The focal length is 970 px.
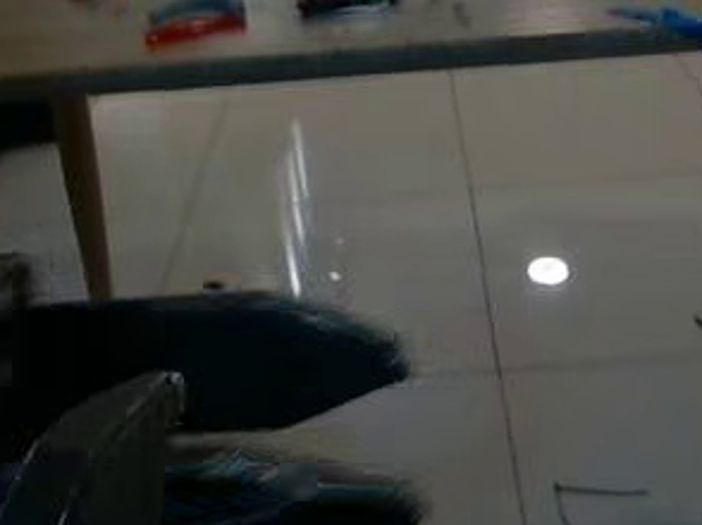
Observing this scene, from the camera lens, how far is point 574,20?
0.626m

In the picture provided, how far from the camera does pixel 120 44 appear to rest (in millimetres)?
698

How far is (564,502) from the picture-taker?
1139 millimetres

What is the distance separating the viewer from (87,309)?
0.551ft

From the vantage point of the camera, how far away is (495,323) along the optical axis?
4.702 ft

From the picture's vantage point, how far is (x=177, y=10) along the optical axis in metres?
0.721
